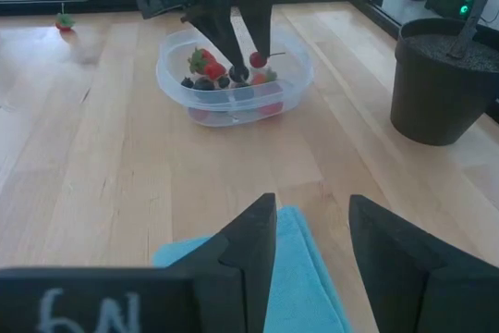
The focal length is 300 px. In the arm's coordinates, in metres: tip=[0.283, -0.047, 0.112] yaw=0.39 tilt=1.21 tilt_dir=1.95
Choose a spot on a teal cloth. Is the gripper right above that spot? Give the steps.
Teal cloth: at (305, 309)
Where the gripper would land: (297, 323)
Gap right in the image ~ 0.006 m
Gap up in the image ~ 0.008 m
Image right, in the arm's axes = (cos(yaw), sin(yaw)) = (cos(0.39), sin(0.39)) = (0.925, 0.380)
Image up, in the arm's axes = (-sin(yaw), cos(yaw)) = (-0.380, 0.925)
Move = gap right * image right + gap up * image up = 0.006 * (0.925, 0.380) + 0.008 * (-0.380, 0.925) = (0.003, 0.010) m
Goal = tip + move = (0.283, -0.047) + (0.003, 0.010) = (0.286, -0.037) m
Length of the move = sqrt(0.003**2 + 0.010**2) = 0.010 m
Lined up (within 0.02 m)? 0.010 < 0.02, so yes
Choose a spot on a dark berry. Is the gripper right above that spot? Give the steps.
Dark berry: at (237, 73)
Where the gripper would land: (297, 323)
Gap right in the image ~ -0.064 m
Gap up in the image ~ 0.272 m
Image right, in the arm's axes = (cos(yaw), sin(yaw)) = (cos(0.39), sin(0.39)) = (0.925, 0.380)
Image up, in the arm's axes = (-sin(yaw), cos(yaw)) = (-0.380, 0.925)
Move = gap right * image right + gap up * image up = -0.064 * (0.925, 0.380) + 0.272 * (-0.380, 0.925) = (-0.163, 0.227) m
Goal = tip + move = (0.283, -0.047) + (-0.163, 0.227) = (0.120, 0.180) m
Length of the move = sqrt((-0.163)**2 + 0.227**2) = 0.279 m
Lined up (within 0.02 m)? 0.279 >= 0.02, so no
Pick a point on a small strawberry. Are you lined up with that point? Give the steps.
Small strawberry: at (202, 56)
Where the gripper would land: (297, 323)
Gap right in the image ~ -0.112 m
Gap up in the image ~ 0.304 m
Image right, in the arm's axes = (cos(yaw), sin(yaw)) = (cos(0.39), sin(0.39)) = (0.925, 0.380)
Image up, in the arm's axes = (-sin(yaw), cos(yaw)) = (-0.380, 0.925)
Move = gap right * image right + gap up * image up = -0.112 * (0.925, 0.380) + 0.304 * (-0.380, 0.925) = (-0.219, 0.239) m
Goal = tip + move = (0.283, -0.047) + (-0.219, 0.239) = (0.064, 0.192) m
Length of the move = sqrt((-0.219)**2 + 0.239**2) = 0.324 m
Lined up (within 0.02 m)? 0.324 >= 0.02, so no
